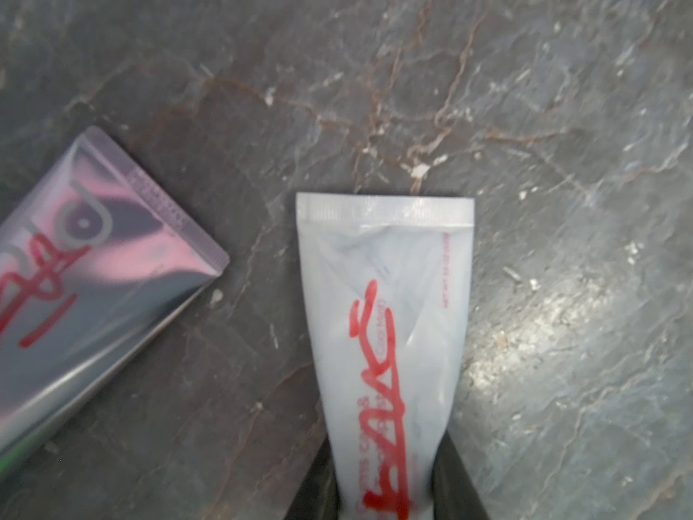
Q: Which horizontal and vertical shift centers the end effector on the white toothpaste tube @ column 383, row 292? Answer in a sentence.
A: Translate 0.0 inches right and 1.8 inches up.
